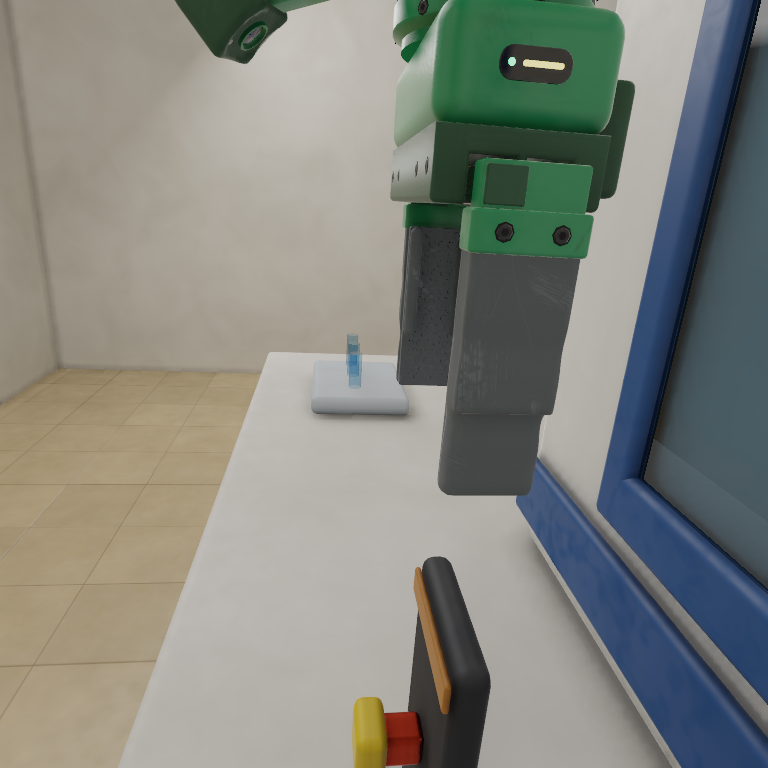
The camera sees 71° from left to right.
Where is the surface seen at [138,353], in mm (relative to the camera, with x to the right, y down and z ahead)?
(-1611, -200, 3496)

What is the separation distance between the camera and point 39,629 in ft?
4.75

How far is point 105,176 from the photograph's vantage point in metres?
3.14

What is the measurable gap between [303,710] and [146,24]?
3552mm

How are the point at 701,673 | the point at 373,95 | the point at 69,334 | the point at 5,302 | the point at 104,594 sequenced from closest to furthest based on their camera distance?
1. the point at 701,673
2. the point at 104,594
3. the point at 5,302
4. the point at 373,95
5. the point at 69,334

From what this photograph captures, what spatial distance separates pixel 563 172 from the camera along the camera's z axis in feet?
0.43

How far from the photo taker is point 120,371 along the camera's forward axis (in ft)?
11.45

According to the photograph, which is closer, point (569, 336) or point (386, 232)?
point (569, 336)

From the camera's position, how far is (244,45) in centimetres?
18.2

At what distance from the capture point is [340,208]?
3332mm

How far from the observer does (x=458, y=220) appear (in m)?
0.24

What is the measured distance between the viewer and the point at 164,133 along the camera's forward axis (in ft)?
10.16

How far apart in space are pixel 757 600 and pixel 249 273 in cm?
337.9

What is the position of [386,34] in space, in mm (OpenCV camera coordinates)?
(14, -2000, 3050)

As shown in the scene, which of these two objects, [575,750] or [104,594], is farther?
[104,594]

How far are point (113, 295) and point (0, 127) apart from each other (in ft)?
3.33

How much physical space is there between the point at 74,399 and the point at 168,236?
43.89 inches

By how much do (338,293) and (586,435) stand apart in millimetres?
3069

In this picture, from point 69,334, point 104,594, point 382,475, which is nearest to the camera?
point 382,475

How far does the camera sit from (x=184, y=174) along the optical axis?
317.8cm

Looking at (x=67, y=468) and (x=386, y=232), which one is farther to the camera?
(x=386, y=232)

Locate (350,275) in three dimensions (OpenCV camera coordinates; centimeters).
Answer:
(-21.8, -70.7, 347.4)

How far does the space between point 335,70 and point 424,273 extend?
3.35m
